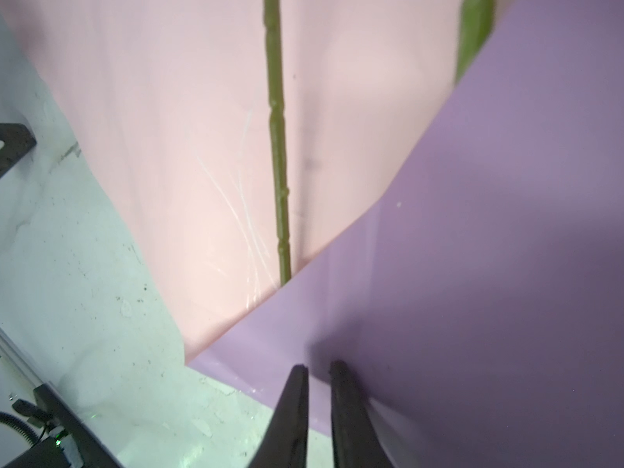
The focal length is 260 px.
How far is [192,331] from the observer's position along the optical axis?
14.1 centimetres

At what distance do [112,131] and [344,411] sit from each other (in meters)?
0.156

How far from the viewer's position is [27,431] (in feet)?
0.985

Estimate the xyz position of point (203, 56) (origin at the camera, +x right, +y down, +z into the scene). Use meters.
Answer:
(-0.038, -0.058, 0.091)

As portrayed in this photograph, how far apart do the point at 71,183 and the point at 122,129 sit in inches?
3.20

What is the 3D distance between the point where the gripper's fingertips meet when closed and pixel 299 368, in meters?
0.010

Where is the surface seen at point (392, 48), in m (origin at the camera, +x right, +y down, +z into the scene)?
(0.020, -0.042, 0.062)

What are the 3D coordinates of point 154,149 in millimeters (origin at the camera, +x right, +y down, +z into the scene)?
(-70, -36, 118)

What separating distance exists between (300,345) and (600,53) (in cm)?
10.5

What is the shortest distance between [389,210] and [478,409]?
0.057 meters

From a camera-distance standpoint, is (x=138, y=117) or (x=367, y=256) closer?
(x=367, y=256)

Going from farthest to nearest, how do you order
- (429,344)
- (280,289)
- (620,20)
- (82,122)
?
(82,122) → (280,289) → (429,344) → (620,20)

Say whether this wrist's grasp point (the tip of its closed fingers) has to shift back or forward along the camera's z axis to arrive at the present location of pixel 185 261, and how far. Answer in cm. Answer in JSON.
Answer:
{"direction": "forward", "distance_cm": 3.3}

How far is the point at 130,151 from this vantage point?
0.129 m

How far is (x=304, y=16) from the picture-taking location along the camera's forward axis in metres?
0.070

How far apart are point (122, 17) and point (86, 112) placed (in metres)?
0.060

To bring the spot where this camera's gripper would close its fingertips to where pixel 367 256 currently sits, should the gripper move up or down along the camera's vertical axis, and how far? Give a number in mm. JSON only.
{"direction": "up", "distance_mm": 42}

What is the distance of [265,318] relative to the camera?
0.108 metres

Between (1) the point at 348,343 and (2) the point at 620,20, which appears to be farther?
(1) the point at 348,343

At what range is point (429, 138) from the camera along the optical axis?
62mm

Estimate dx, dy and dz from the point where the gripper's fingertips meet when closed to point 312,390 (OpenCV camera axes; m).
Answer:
(0.000, 0.009, 0.008)

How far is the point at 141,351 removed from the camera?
178 millimetres

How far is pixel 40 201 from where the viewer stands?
210mm

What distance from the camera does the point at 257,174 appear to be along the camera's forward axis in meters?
0.093

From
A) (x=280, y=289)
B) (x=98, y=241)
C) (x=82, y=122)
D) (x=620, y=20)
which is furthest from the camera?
(x=98, y=241)

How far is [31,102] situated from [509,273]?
27.5cm

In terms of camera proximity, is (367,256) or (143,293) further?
(143,293)
